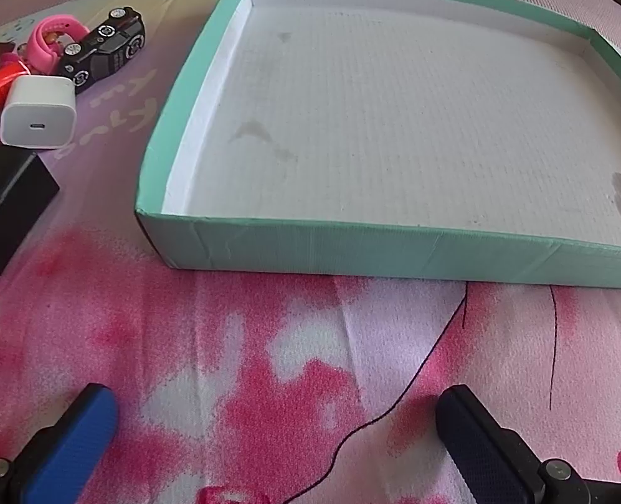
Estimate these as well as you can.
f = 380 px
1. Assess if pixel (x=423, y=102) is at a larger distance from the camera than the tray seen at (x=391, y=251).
Yes
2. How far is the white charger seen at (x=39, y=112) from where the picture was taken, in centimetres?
Close to 14.8 cm.
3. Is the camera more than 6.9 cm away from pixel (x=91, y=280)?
Yes
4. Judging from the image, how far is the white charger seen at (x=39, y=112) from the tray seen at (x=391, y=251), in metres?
Looks like 0.178 m.
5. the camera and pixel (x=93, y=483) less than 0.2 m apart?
Yes
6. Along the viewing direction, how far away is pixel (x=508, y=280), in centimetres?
12.1 cm.
